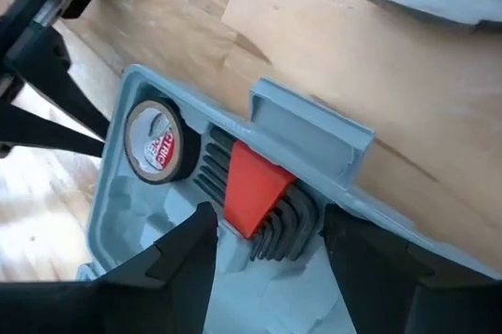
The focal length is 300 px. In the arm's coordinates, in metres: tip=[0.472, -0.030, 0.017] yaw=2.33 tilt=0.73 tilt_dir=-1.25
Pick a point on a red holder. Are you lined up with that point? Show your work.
Red holder: at (263, 209)
Going straight down, the gripper lands at: (276, 219)
Offset right in the picture ≈ -0.002 m
Offset up in the picture ≈ 0.004 m
Picture right, in the arm's axes = (cos(yaw), sin(yaw)) = (cos(2.33), sin(2.33)) = (-0.688, 0.725)
Picture up, in the arm's axes = (-sin(yaw), cos(yaw)) = (-0.725, -0.688)
Move = offset right * picture right + offset up * picture up = -0.002 * (-0.688, 0.725) + 0.004 * (-0.725, -0.688) = (-0.002, -0.004) m
Target = tip + move = (0.472, -0.030) + (-0.002, -0.004) = (0.470, -0.034) m
Distance to move = sqrt((-0.002)^2 + (-0.004)^2) = 0.004 m
Lined up (within 0.02 m)? 0.004 < 0.02, so yes
